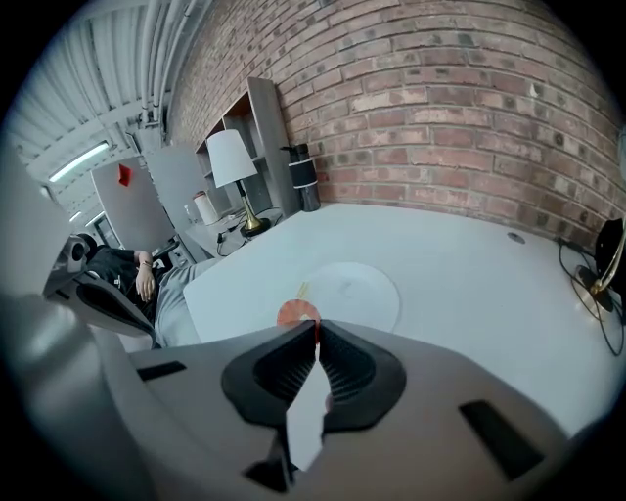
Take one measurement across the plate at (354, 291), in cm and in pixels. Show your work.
Actual span ≈ 14.4 cm
Opposite edges: (304, 282), (399, 302)
Apparent span = √((399 - 304)² + (302 - 282)²) = 97 px
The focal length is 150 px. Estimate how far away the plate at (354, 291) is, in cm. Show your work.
Distance = focal length × actual span / apparent span = 150 × 14.4 / 97 = 22.3 cm
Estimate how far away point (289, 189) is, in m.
0.612
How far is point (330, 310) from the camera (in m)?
0.194
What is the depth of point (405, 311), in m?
0.171
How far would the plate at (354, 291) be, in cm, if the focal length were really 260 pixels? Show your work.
Distance = focal length × actual span / apparent span = 260 × 14.4 / 97 = 38.6 cm
